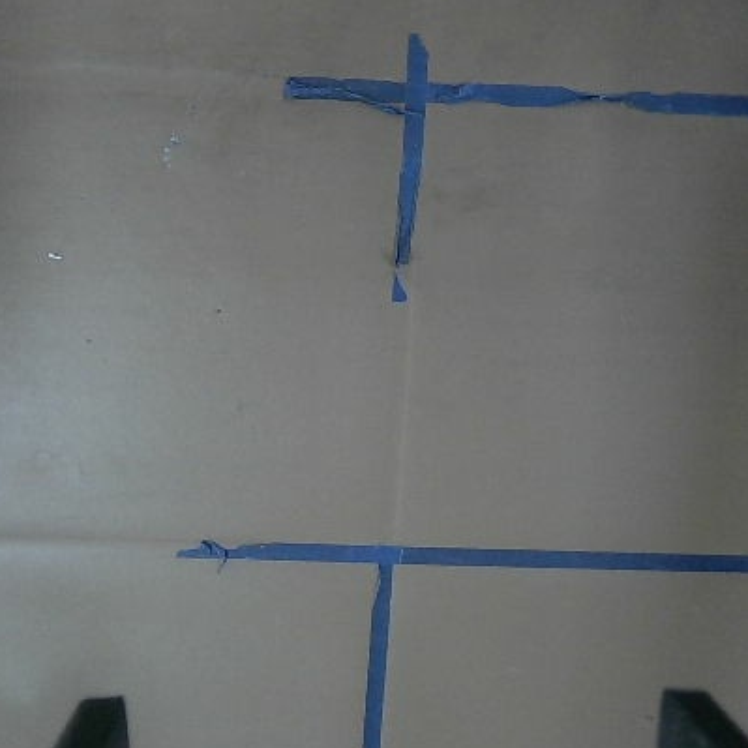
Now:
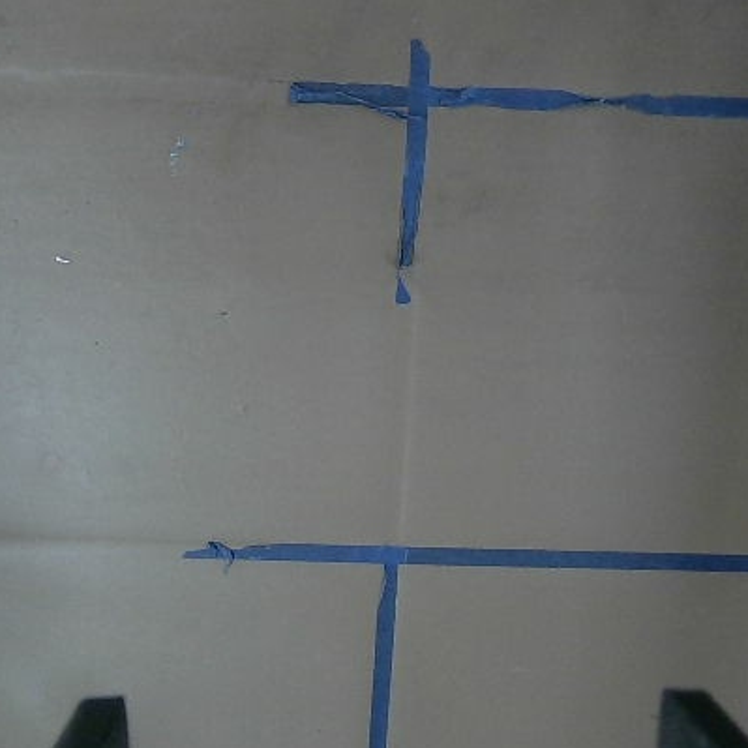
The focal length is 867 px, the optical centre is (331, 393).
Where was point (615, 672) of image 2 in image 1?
[611, 672]
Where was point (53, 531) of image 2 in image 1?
[45, 530]
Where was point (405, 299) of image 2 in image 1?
[402, 297]
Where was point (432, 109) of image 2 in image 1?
[429, 105]
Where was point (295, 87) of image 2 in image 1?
[291, 82]
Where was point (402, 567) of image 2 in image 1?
[397, 567]
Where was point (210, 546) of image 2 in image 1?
[204, 545]
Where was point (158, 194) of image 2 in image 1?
[152, 190]
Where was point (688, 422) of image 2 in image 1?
[686, 422]
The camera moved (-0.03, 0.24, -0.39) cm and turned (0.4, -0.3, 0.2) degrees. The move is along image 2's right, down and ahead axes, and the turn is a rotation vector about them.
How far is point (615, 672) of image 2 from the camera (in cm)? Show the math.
Same point in image 1: (611, 672)
Lens distortion: small
With the camera's turn undone = (611, 672) rotated by (-0.4, 0.3, -0.2) degrees = (618, 678)
Shift in y = 678 - 672 = 6 px, too small to triangulate
Depth by eye ≈ 49.8 cm
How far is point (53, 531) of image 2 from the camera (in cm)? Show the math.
Same point in image 1: (45, 530)
Lens distortion: small
With the camera's turn undone = (45, 530) rotated by (-0.4, 0.3, -0.2) degrees = (50, 537)
Shift in y = 537 - 531 = 6 px, too small to triangulate
Depth by eye ≈ 47.0 cm
